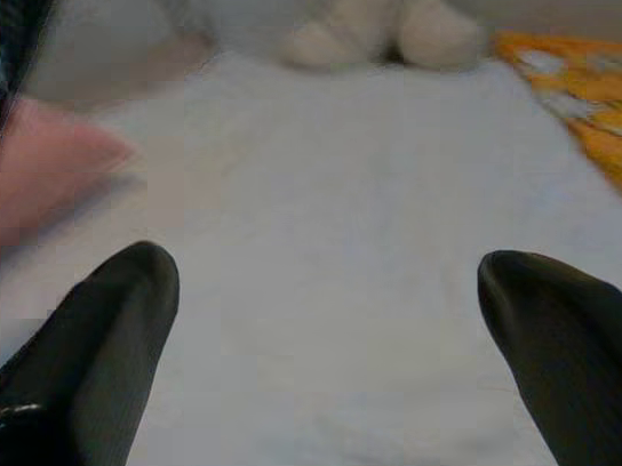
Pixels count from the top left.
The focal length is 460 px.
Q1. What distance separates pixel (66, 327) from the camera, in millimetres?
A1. 65

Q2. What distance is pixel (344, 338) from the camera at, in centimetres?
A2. 34.6

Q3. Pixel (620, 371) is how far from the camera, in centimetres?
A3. 6.4

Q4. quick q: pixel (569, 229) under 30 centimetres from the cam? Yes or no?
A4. no

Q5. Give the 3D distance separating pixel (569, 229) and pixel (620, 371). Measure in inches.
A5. 18.9

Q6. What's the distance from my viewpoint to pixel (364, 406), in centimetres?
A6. 29.7

